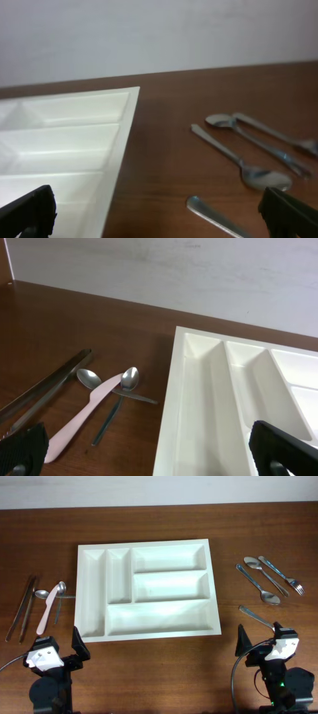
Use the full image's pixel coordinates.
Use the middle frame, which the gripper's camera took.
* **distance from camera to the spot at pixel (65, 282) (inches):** 24.3
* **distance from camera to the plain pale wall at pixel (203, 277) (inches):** 21.8
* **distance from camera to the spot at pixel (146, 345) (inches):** 17.4
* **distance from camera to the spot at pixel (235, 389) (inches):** 11.7
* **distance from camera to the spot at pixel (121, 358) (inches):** 15.6
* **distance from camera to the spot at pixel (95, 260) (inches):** 22.5
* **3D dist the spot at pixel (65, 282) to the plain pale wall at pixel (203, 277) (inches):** 15.3
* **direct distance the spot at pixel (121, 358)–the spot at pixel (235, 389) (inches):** 8.0
